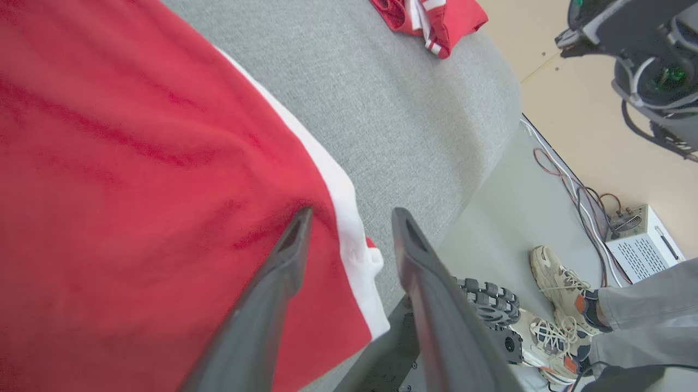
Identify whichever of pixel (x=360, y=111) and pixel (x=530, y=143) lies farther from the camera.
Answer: pixel (x=530, y=143)
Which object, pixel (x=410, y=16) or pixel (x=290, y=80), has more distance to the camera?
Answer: pixel (x=410, y=16)
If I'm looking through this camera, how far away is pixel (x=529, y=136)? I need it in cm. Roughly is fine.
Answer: 108
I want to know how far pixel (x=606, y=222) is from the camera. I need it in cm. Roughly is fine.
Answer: 106
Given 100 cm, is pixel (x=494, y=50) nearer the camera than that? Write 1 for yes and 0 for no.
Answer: 1
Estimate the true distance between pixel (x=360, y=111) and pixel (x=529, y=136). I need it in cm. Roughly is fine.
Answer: 116
